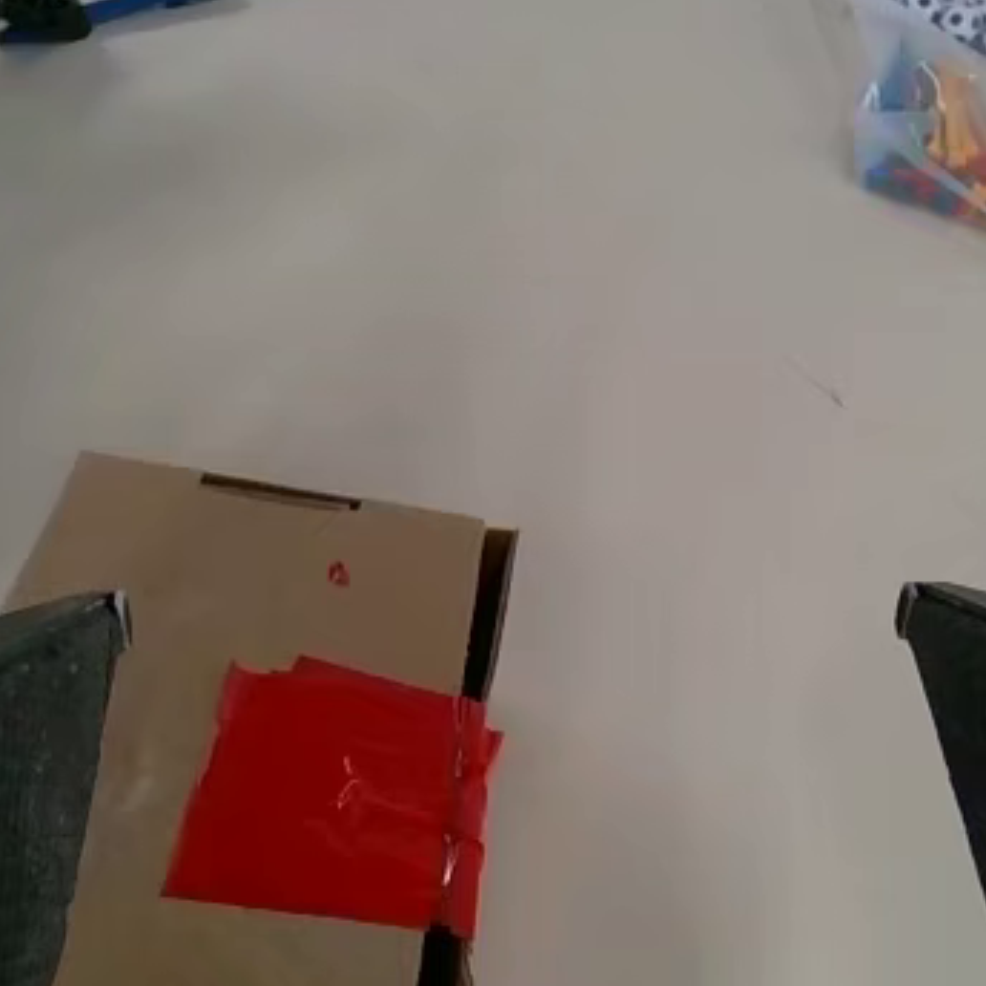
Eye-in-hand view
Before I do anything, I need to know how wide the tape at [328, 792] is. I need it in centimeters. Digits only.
4.8
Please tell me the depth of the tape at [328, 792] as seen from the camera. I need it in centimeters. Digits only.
19.5
